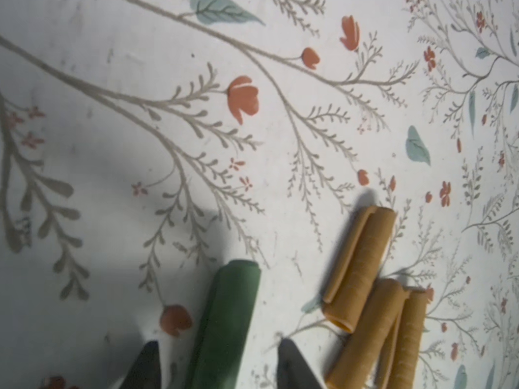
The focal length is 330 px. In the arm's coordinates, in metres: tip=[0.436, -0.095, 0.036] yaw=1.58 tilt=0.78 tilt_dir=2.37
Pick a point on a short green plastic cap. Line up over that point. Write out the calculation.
Short green plastic cap: at (230, 299)
Where the gripper would land: (217, 356)
Gap right in the image ~ 0.006 m
Gap up in the image ~ 0.014 m
Image right, in the arm's axes = (cos(yaw), sin(yaw)) = (cos(1.58), sin(1.58)) = (-0.009, 1.000)
Image up, in the arm's axes = (-sin(yaw), cos(yaw)) = (-1.000, -0.009)
Move = gap right * image right + gap up * image up = 0.006 * (-0.009, 1.000) + 0.014 * (-1.000, -0.009) = (-0.014, 0.006) m
Goal = tip + move = (0.436, -0.095) + (-0.014, 0.006) = (0.422, -0.089) m
Distance to move = sqrt((-0.014)**2 + 0.006**2) = 0.015 m
Lined up before moving (within 0.02 m)? 0.015 < 0.02, so yes
